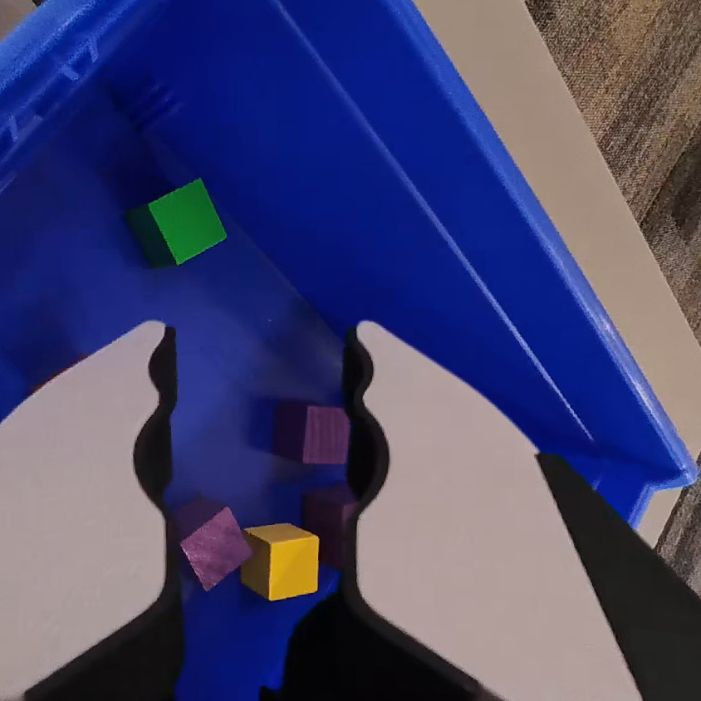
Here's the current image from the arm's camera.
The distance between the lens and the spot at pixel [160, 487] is 10.3 cm.
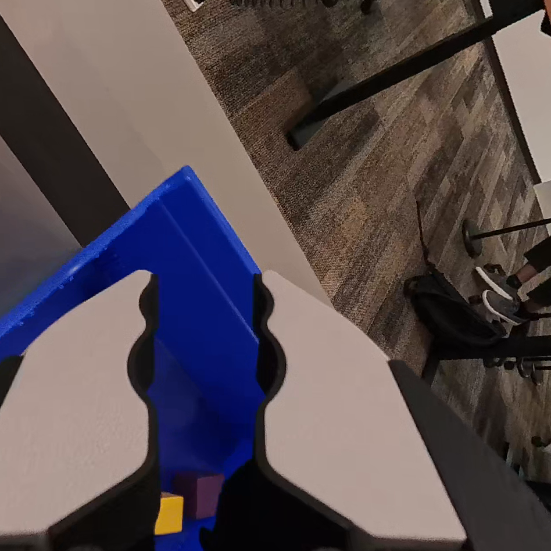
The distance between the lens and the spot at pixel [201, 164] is 37.1 cm.
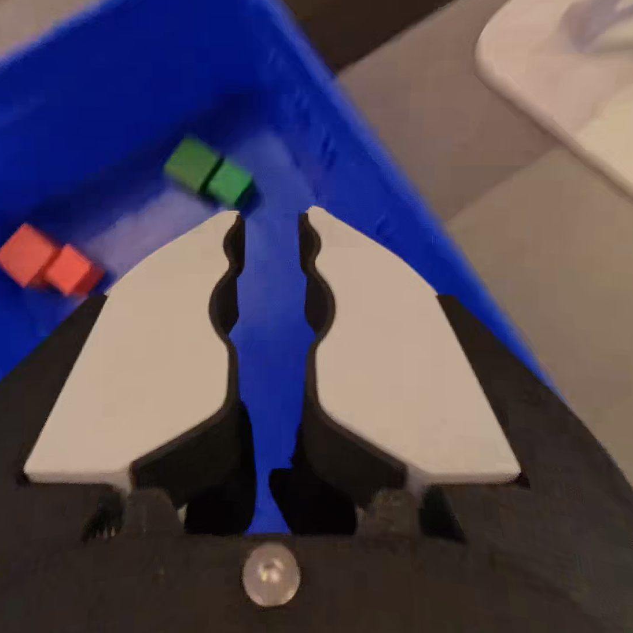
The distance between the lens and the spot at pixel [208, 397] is 7.3 cm.
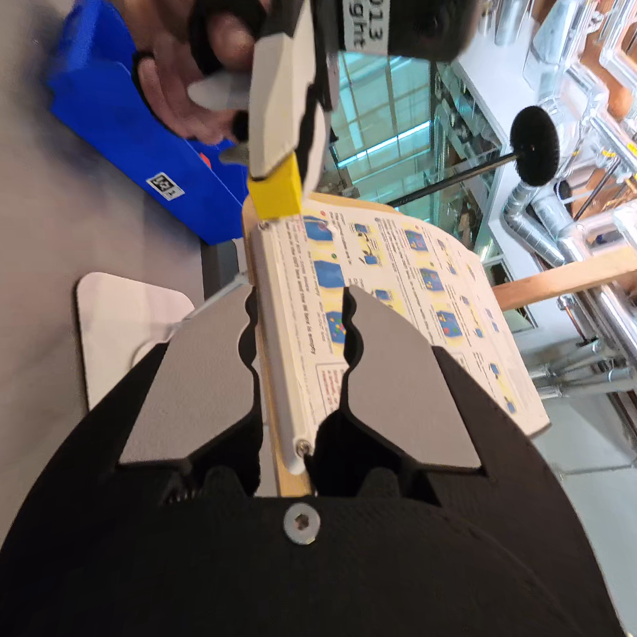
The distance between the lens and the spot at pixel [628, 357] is 244.3 cm.
